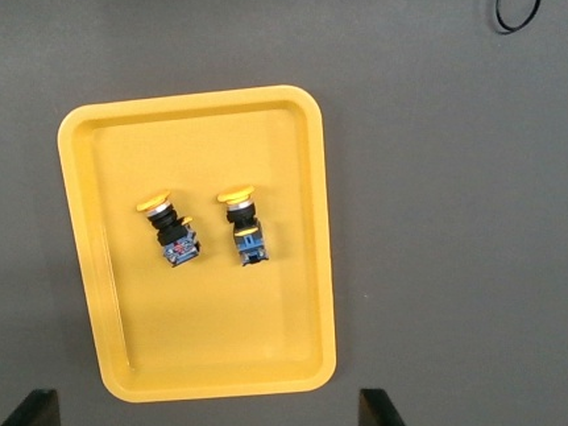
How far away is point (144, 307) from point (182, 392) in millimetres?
105

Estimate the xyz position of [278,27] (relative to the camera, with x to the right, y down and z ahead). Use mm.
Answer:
(-6, -183, 510)

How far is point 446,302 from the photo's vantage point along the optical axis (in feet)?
1.914

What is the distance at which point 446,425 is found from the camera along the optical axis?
61.9cm

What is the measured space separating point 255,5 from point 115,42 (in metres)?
0.145

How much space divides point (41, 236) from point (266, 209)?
25.4 cm

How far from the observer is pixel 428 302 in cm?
58.3

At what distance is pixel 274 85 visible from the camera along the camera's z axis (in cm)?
52.2

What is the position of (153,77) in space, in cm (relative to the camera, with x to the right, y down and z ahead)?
(-13.4, -13.9, 51.4)

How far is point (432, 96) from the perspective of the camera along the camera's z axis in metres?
0.533

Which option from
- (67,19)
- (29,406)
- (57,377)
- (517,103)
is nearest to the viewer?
(29,406)

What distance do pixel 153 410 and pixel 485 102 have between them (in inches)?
19.96

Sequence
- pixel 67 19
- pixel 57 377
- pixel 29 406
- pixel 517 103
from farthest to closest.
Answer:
pixel 57 377 > pixel 517 103 > pixel 67 19 > pixel 29 406

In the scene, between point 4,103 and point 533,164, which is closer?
point 4,103

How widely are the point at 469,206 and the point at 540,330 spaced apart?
17.0 centimetres

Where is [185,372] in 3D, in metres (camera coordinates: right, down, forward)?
(-0.116, 0.187, 0.583)

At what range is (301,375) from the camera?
57.4 cm

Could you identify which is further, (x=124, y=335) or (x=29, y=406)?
(x=124, y=335)

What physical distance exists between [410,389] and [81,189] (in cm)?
43.6

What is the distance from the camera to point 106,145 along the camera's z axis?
52.4 centimetres

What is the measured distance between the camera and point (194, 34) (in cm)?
50.7

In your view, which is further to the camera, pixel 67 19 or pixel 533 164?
pixel 533 164

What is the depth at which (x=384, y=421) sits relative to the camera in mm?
129
